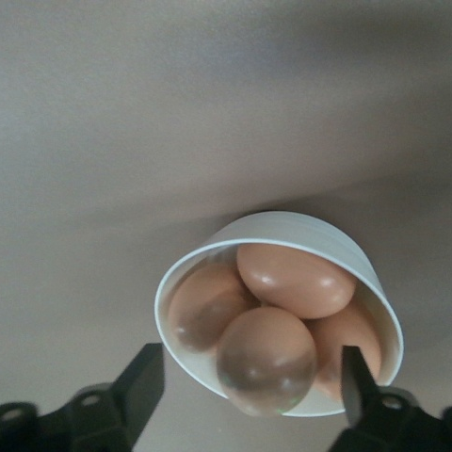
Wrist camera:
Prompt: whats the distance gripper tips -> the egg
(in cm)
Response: 2.1 cm.

